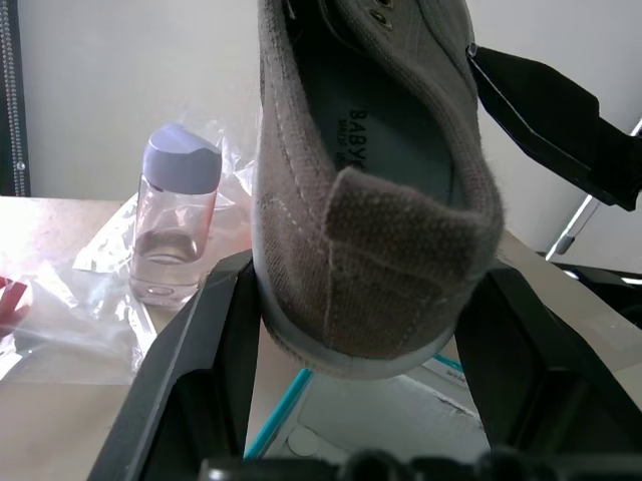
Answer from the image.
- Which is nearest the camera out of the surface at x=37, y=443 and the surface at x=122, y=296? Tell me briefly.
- The surface at x=37, y=443 is the nearer one.
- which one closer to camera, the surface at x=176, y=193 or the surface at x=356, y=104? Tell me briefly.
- Should be the surface at x=356, y=104.
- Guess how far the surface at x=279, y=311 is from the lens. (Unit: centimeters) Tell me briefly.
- Its depth is about 7.8 centimetres.
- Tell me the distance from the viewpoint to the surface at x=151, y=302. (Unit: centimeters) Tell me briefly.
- Looks like 30.4 centimetres.
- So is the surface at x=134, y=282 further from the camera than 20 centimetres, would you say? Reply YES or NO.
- YES
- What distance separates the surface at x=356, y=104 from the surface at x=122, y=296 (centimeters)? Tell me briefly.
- I get 26.8 centimetres.
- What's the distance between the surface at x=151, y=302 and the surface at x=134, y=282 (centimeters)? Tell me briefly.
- About 2.0 centimetres.
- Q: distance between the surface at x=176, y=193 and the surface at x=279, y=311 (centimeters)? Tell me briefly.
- The distance is about 23.4 centimetres.
